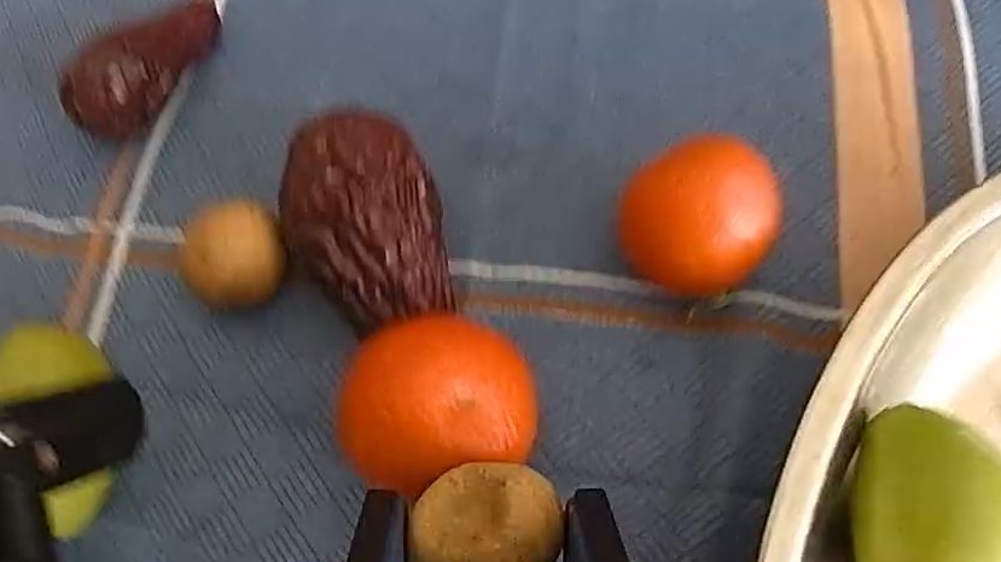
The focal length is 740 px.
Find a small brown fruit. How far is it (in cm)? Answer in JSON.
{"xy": [356, 187], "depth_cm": 15.5}
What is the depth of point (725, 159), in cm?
14.4
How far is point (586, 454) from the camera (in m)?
0.156
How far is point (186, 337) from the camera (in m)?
0.177
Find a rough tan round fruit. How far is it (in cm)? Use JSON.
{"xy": [483, 530], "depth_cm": 11.2}
